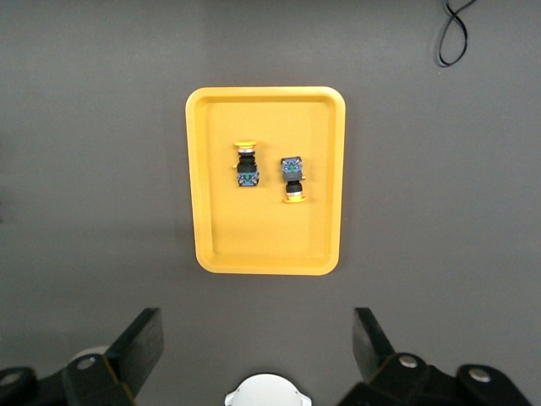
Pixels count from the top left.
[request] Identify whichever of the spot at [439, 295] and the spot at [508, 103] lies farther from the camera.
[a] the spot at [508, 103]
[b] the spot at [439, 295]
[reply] [b] the spot at [439, 295]
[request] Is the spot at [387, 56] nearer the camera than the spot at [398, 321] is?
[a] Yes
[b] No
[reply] [a] Yes
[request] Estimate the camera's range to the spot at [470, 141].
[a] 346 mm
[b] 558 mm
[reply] [b] 558 mm
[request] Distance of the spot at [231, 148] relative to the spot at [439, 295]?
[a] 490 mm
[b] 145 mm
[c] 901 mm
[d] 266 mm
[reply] [a] 490 mm
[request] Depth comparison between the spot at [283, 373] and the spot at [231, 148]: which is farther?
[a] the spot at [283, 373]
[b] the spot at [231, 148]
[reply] [a] the spot at [283, 373]
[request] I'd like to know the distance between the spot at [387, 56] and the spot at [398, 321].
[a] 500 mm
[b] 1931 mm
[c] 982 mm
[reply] [a] 500 mm
